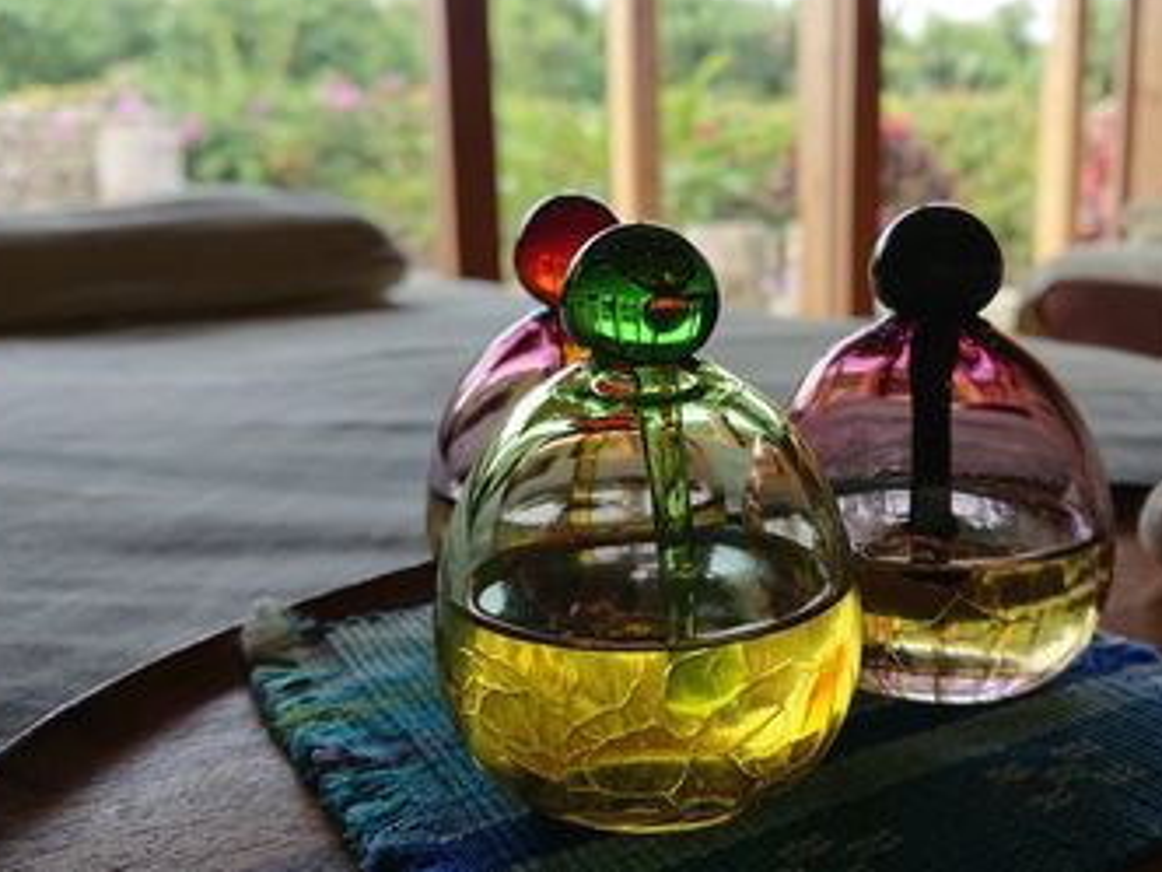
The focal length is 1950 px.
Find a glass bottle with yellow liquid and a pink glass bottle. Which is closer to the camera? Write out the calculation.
Glass bottle with yellow liquid: at (649, 569), depth ≈ 38.6 cm
Pink glass bottle: at (957, 478), depth ≈ 45.6 cm
Compare the depths: 38.6 < 45.6
Closer to the camera: glass bottle with yellow liquid
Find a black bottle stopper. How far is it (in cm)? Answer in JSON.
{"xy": [939, 309], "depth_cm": 44.1}
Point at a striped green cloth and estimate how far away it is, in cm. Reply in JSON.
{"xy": [852, 810], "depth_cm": 39.1}
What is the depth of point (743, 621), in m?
0.371
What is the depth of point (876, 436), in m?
0.454
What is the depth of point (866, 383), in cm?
45.8
